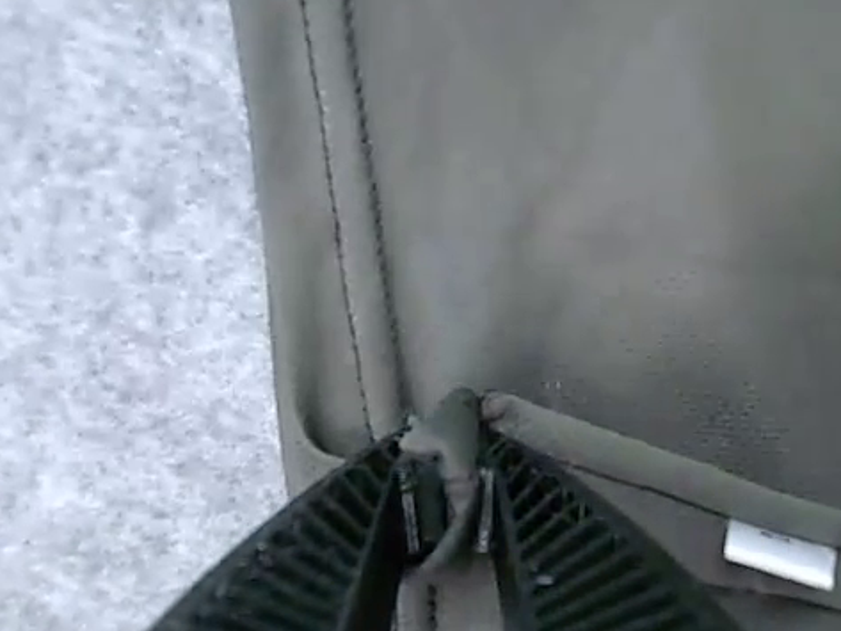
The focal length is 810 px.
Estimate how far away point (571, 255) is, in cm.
12.9
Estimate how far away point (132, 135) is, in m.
0.135
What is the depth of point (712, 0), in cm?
12.6
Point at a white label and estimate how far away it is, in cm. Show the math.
Position in the image: (781, 555)
Edges: (724, 540), (834, 571)
Apparent span = √((834 - 724)² + (571 - 540)²) = 114 px
Physical span ≈ 1.8 cm
Depth = focal length × physical span / apparent span = 810 × 1.8 / 114 = 12.8 cm
